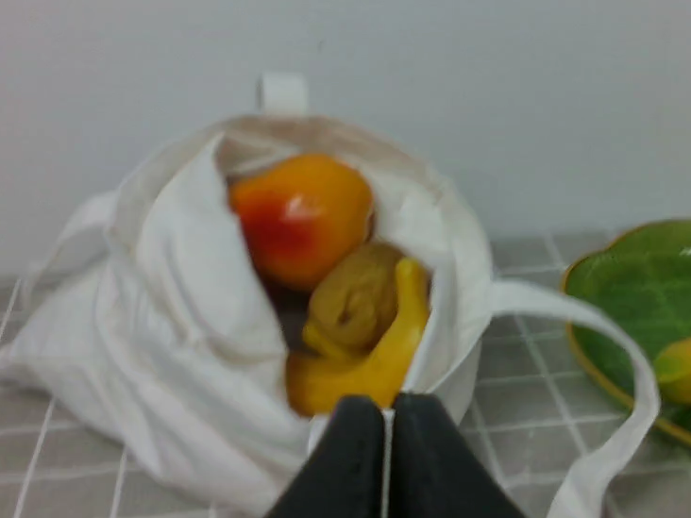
[INFO] farther from viewpoint the surface at x=594, y=356 vs the bag @ x=181, y=339: the surface at x=594, y=356
[INFO] the surface at x=104, y=406 to the bag @ x=181, y=339 dist: 9cm
[INFO] farther from camera (the surface at x=405, y=151 vs the surface at x=436, y=392): the surface at x=405, y=151
